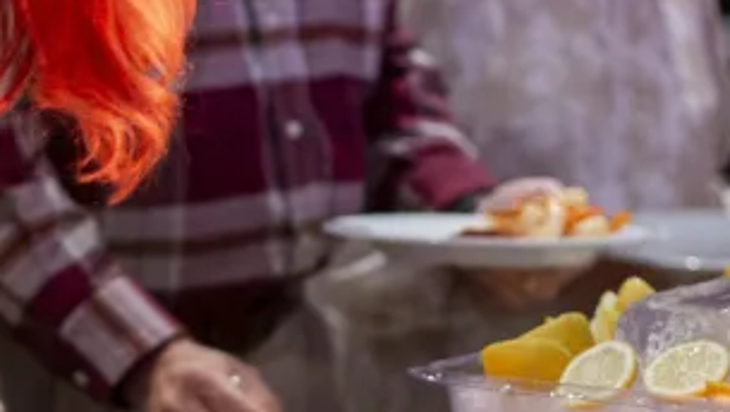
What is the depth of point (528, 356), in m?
1.994
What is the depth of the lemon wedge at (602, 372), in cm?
195.2
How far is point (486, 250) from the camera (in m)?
2.654
